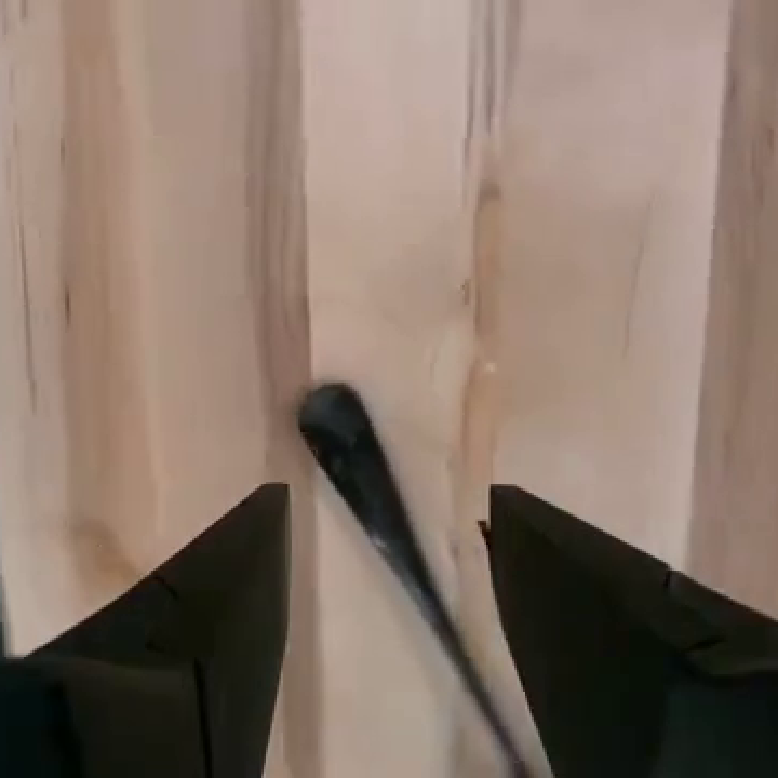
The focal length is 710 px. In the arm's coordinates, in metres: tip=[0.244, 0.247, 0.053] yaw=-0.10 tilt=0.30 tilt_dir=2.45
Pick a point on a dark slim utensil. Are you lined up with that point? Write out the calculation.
Dark slim utensil: pixel (340, 433)
Going straight down, the gripper lands at: (441, 418)
Offset right in the picture ≈ -0.024 m
Offset up in the picture ≈ -0.004 m
Picture right, in the arm's axes = (cos(yaw), sin(yaw)) = (cos(-0.10), sin(-0.10)) = (0.995, -0.100)
Picture up, in the arm's axes = (-sin(yaw), cos(yaw)) = (0.100, 0.995)
Move = offset right × picture right + offset up × picture up = -0.024 × (0.995, -0.100) + (-0.004) × (0.100, 0.995) = (-0.024, -0.002) m
Goal = tip + move = (0.244, 0.247) + (-0.024, -0.002) = (0.220, 0.245) m
Distance to move = √((-0.024)² + (-0.002)²) = 0.024 m
Lined up (within 0.02 m)? 0.024 ≥ 0.02, so no
